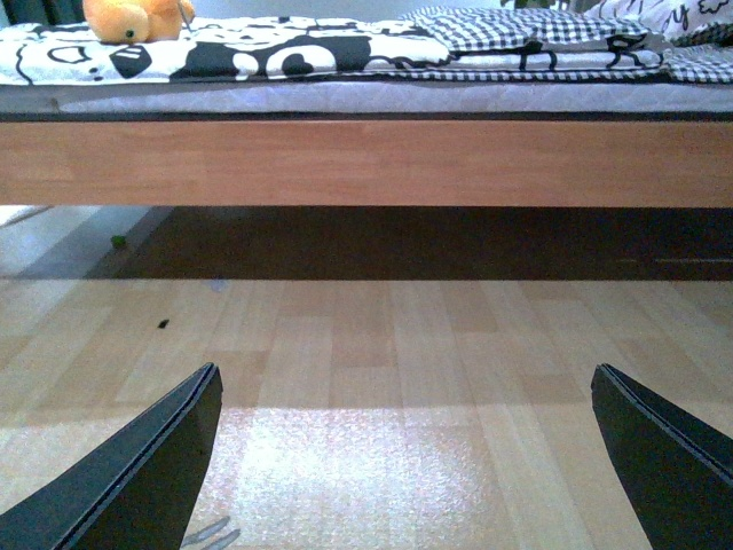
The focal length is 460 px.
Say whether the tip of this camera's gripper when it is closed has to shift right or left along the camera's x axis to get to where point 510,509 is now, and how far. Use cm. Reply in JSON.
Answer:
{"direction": "right", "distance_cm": 19.0}

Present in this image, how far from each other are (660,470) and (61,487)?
0.098m

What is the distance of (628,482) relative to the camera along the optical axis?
89 mm

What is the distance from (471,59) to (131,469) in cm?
93.9

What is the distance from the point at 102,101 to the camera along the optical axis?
867 millimetres

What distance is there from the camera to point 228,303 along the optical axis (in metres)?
1.062

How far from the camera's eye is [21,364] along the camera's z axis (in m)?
0.878

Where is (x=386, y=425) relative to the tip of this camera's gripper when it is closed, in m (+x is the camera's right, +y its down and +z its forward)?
(0.026, 0.224, 0.671)

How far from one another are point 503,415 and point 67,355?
84.9 centimetres

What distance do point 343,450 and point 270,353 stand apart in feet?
0.929

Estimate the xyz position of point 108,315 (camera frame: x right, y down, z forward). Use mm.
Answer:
(-584, 80, 1023)

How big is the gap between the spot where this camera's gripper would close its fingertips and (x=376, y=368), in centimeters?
80.2

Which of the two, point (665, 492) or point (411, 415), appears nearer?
point (665, 492)

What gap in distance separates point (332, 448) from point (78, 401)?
1.541 ft

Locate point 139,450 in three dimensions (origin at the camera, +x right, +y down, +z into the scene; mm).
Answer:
(-37, 27, 73)

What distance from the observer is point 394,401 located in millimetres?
817

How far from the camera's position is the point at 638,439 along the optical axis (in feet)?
0.281

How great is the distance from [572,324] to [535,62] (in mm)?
543

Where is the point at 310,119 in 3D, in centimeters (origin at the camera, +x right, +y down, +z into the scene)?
(-10.7, -30.9, 87.6)

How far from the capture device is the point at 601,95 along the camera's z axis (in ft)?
2.840

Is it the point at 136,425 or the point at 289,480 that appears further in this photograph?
the point at 289,480

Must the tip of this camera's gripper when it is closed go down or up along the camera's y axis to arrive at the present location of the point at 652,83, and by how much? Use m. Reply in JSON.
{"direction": "up", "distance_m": 0.403}

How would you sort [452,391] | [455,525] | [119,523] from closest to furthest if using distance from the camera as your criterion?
[119,523]
[455,525]
[452,391]

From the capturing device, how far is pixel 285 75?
853 mm

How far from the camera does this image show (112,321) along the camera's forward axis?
100.4cm

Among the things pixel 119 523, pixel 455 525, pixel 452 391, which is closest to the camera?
pixel 119 523
